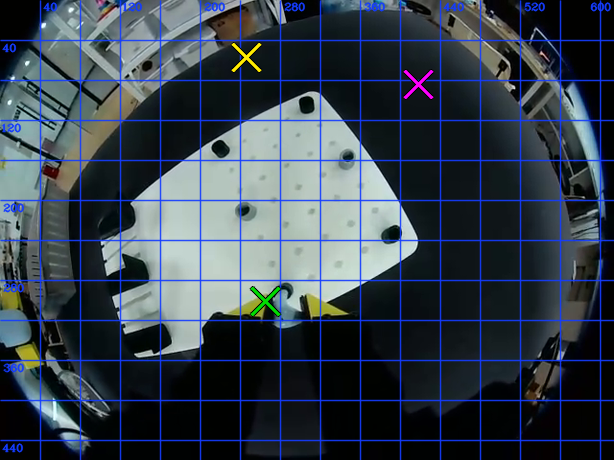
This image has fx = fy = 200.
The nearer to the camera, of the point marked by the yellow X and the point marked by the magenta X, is the point marked by the magenta X.
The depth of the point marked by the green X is 98 mm.
